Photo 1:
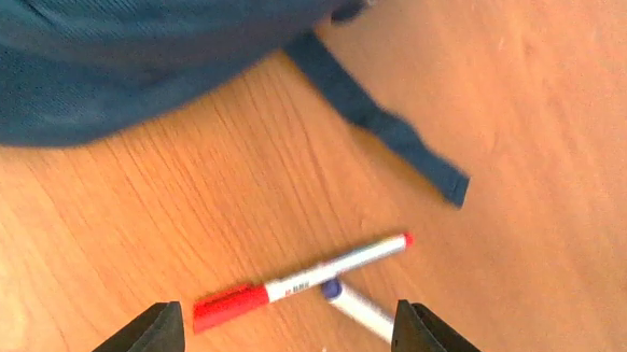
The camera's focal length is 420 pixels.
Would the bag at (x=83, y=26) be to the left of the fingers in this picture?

Yep

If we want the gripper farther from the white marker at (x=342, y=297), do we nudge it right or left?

Left

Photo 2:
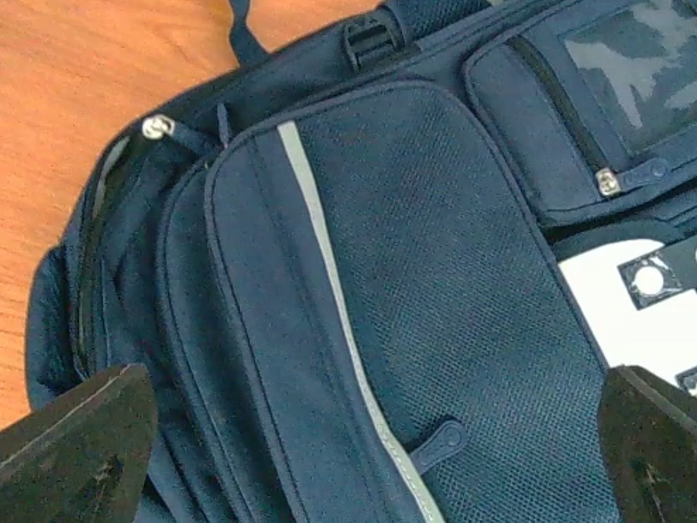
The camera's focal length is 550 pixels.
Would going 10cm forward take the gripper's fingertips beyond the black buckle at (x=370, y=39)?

Nope

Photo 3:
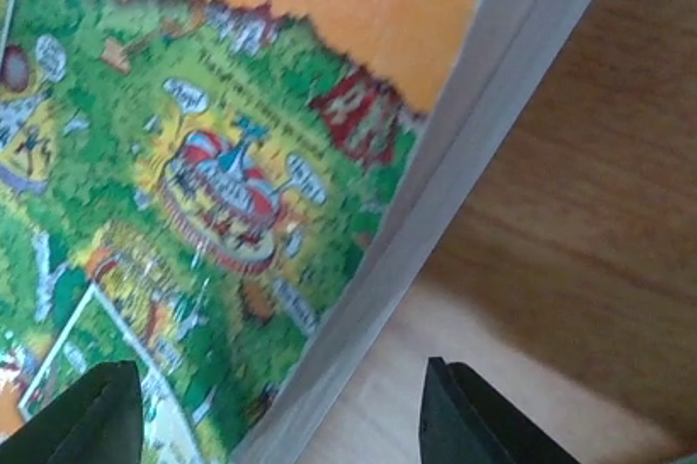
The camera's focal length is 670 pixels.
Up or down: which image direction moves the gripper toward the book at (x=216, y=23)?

Up

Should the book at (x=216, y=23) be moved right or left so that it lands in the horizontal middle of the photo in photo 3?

Right

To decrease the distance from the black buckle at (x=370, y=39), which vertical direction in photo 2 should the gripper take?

Up

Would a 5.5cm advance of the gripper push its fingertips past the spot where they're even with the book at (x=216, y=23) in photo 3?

Yep

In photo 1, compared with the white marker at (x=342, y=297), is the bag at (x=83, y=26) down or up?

Up

